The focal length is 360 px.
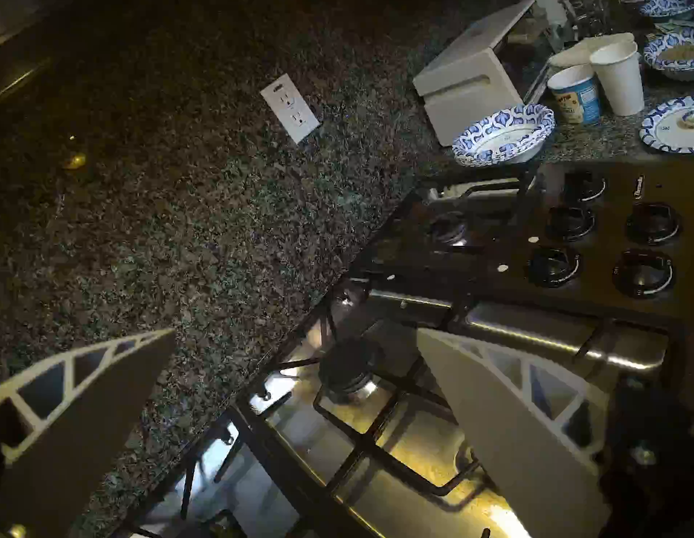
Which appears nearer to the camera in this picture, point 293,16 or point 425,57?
point 293,16

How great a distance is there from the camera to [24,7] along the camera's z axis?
285 mm

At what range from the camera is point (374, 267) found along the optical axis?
59.6 cm

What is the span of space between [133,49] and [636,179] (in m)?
0.729

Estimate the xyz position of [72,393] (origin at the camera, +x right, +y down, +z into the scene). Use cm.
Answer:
(-5.5, 2.7, 6.2)

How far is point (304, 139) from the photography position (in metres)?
0.630

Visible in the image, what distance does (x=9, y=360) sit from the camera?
1.230ft

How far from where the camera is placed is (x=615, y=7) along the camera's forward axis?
3.044ft

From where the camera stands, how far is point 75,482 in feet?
0.196

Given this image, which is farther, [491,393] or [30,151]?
[30,151]

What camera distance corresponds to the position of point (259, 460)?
425mm

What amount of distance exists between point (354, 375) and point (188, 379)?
10.86 inches

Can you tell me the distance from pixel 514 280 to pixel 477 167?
277 mm

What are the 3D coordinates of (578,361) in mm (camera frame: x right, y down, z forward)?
(227, 91, 344)

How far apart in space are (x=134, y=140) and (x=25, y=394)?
50.6cm

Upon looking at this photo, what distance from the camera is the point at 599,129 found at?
1.891 ft

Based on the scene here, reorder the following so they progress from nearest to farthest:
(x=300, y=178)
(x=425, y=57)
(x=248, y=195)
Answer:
(x=248, y=195) < (x=300, y=178) < (x=425, y=57)

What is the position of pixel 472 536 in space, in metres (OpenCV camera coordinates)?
(0.111, 0.228, 0.286)

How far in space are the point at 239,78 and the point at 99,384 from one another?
594mm

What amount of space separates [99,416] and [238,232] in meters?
0.524

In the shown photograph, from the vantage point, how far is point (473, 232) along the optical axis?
55.0cm

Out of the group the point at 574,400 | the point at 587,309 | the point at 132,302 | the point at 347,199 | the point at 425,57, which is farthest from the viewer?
the point at 425,57
